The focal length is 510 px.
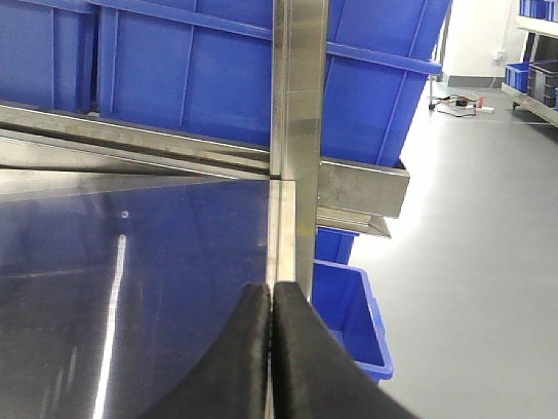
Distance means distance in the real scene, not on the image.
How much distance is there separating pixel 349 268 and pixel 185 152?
0.68m

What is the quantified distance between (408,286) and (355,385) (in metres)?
1.89

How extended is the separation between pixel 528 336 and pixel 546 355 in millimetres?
90

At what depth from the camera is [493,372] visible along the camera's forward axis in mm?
1484

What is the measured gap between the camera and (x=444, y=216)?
2.45 meters

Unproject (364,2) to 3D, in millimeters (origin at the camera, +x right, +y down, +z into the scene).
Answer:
(112, -271, 661)

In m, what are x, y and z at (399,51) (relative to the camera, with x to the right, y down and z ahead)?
(0.163, -0.213, 0.686)

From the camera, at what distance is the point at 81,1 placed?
2.153ft

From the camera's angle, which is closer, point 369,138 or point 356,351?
point 369,138

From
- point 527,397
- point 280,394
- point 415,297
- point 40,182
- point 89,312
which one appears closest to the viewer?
point 280,394

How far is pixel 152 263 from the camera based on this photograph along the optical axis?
452 millimetres

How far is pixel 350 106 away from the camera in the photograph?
71.6 cm

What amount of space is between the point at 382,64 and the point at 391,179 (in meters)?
0.16

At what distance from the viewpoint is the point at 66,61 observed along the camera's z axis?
695 mm

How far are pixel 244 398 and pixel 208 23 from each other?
2.127 ft

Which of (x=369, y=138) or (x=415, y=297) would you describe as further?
(x=415, y=297)

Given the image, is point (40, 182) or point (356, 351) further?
point (356, 351)

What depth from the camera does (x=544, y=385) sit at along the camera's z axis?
1.44 meters

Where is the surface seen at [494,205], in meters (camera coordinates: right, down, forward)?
(1.075, -0.019, 2.566)

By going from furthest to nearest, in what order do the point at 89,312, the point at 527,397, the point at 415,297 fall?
1. the point at 415,297
2. the point at 527,397
3. the point at 89,312

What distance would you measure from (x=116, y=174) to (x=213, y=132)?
0.15 meters

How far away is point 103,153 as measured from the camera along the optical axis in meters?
0.68

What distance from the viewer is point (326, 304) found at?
4.258 feet
